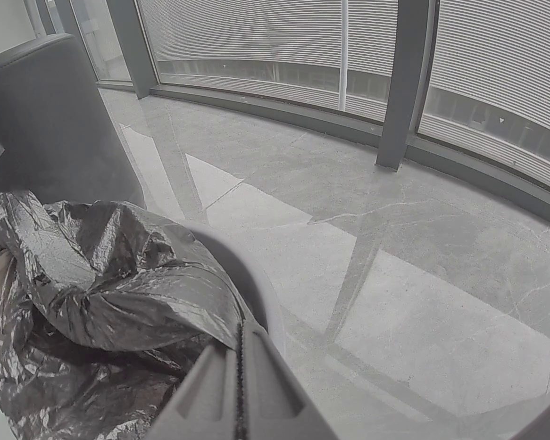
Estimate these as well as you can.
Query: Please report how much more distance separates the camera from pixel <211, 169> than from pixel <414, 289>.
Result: Relative to pixel <414, 289>, pixel <211, 169> is further back by 9.8 in.
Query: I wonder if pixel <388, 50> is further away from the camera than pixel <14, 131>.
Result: Yes.
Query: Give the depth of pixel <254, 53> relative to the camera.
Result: The estimated depth of pixel <254, 53> from the camera is 28.6 in.
